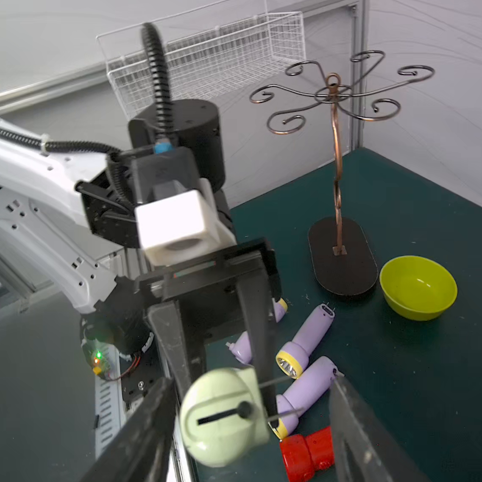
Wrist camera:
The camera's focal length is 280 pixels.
In the camera on the hand, the red flashlight at pixel (306, 452) is how much up or down from the gripper center line? (Unit: centimeters) Just the number. Positive means up. -> -29.9
Which way, and how far, should the hand shift sideways to be centered on the red flashlight at pixel (306, 452)? (Unit: centimeters) Just the number. Positive means left. -> -7.2
What's the forward offset of the red flashlight at pixel (306, 452) from the fingertips along the tool axis? (Unit: centimeters) Just the number. -> 14.0
